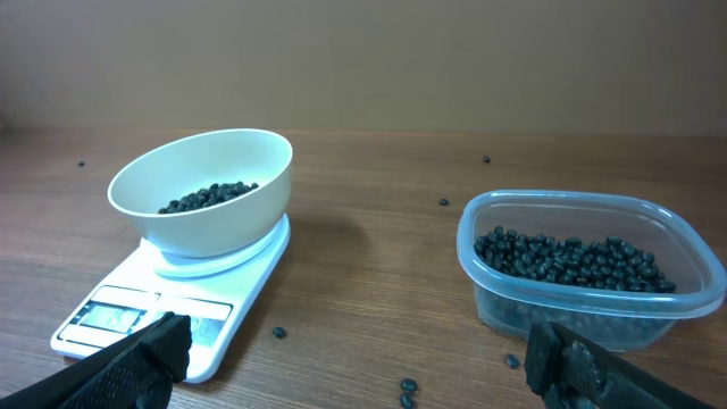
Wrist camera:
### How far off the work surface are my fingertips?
around 174 millimeters

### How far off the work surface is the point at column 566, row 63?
around 105 millimeters

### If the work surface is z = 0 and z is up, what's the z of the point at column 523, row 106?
around 43 millimeters

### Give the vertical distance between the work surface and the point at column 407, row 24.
around 165 millimeters

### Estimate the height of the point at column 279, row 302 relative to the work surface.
around 0 millimeters

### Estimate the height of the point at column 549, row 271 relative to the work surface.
around 27 millimeters

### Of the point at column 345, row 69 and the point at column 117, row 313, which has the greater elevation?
the point at column 345, row 69

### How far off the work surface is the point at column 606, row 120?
around 22 millimeters

